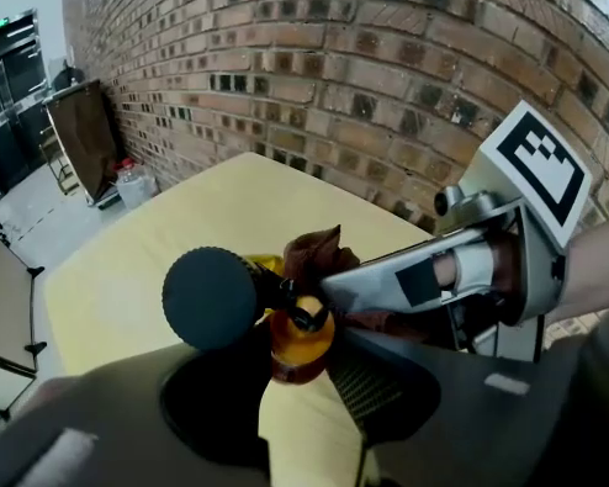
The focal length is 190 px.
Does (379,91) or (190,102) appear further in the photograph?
(190,102)

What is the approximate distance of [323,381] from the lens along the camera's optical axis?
18.9 centimetres

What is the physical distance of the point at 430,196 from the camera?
0.354 metres

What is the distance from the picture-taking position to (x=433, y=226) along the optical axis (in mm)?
390

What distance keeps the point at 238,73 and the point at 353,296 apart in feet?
1.903

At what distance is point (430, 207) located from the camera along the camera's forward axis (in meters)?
0.369

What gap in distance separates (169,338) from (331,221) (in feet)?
1.082

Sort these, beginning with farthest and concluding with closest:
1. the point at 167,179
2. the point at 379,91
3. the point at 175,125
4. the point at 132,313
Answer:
the point at 167,179, the point at 175,125, the point at 379,91, the point at 132,313

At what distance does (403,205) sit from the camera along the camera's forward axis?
40.1cm

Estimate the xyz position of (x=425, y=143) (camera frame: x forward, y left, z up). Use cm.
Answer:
(29.6, -23.6, 19.0)

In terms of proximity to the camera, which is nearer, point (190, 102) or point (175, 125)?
point (190, 102)

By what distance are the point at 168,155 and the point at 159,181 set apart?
1.378ft

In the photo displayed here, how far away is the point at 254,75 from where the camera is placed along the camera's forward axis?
0.355 metres

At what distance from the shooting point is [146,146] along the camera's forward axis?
88.1 cm

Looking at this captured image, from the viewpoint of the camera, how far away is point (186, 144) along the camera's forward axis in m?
0.662

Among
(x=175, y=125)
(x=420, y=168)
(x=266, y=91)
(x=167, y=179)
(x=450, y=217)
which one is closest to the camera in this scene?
(x=450, y=217)

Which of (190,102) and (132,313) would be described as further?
(190,102)

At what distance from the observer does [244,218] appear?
337 millimetres

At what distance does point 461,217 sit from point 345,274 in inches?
3.50

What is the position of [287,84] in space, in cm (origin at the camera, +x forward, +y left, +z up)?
(34.2, 3.5, 36.4)

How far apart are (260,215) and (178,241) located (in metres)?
0.158

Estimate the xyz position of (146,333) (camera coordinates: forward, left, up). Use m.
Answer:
(0.180, 0.201, -0.118)

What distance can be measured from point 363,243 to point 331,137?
0.250 m
